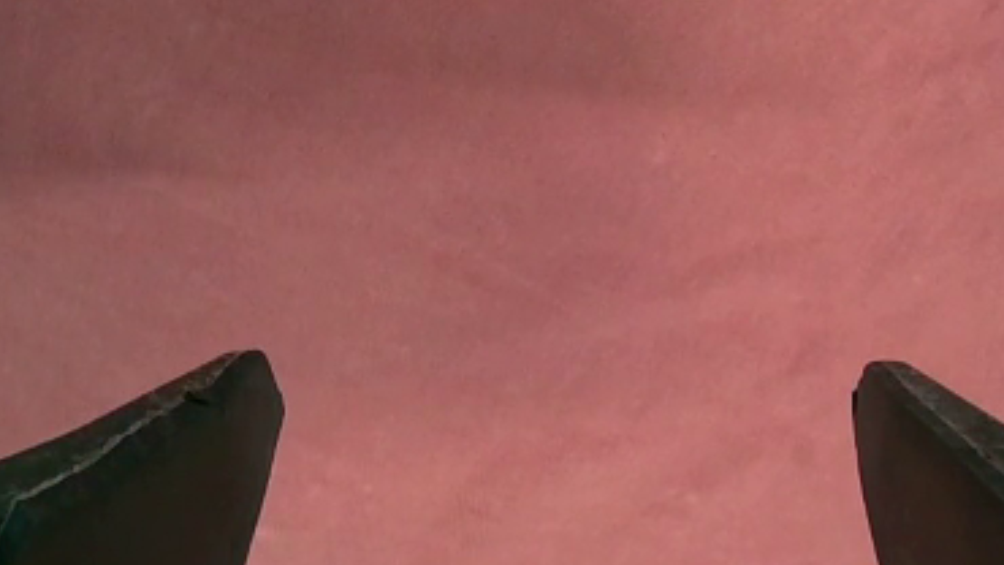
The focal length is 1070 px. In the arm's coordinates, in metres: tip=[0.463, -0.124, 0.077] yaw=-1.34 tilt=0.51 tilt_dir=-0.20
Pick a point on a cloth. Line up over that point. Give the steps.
Cloth: at (568, 23)
Where the gripper would land: (503, 233)
Gap right in the picture ≈ 0.012 m
Gap up in the picture ≈ 0.039 m
Picture right, in the arm's axes = (cos(yaw), sin(yaw)) = (cos(-1.34), sin(-1.34)) = (0.229, -0.973)
Picture up, in the arm's axes = (-sin(yaw), cos(yaw)) = (0.973, 0.229)
Move = gap right · picture right + gap up · picture up = 0.012 · (0.229, -0.973) + 0.039 · (0.973, 0.229) = (0.041, -0.003) m
Target = tip + move = (0.463, -0.124) + (0.041, -0.003) = (0.504, -0.127) m
Length of the move = √(0.041² + (-0.003)²) = 0.041 m
Already lined up (within 0.02 m)? 0.041 ≥ 0.02, so no
